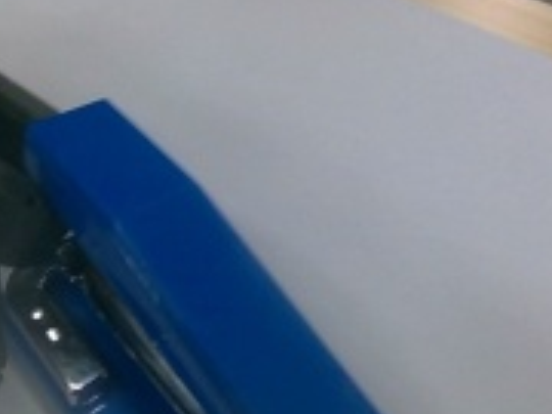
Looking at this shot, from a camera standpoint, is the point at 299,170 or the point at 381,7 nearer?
the point at 299,170

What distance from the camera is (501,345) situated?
18.7 cm

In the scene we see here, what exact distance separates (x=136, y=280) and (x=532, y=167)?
0.169m

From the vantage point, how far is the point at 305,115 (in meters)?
0.267

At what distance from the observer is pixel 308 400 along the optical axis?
4.84 inches

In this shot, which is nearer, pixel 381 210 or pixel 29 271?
pixel 29 271

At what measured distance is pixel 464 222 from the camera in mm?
224

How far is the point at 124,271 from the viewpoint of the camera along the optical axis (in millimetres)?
136

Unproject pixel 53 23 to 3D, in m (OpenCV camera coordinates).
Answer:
(-0.108, -0.090, 0.318)

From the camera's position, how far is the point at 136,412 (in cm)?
14.9

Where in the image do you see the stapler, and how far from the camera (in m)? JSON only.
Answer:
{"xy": [210, 295], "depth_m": 0.131}

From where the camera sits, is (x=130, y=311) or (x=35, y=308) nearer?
(x=130, y=311)

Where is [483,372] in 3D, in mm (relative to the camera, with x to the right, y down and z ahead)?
(55, 44, 180)

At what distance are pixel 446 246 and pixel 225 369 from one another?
0.368 feet

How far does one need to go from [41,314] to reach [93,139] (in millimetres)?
48

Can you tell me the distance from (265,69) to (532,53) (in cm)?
12.4

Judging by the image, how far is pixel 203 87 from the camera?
10.99 inches

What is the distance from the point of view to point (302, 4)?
34.2 cm
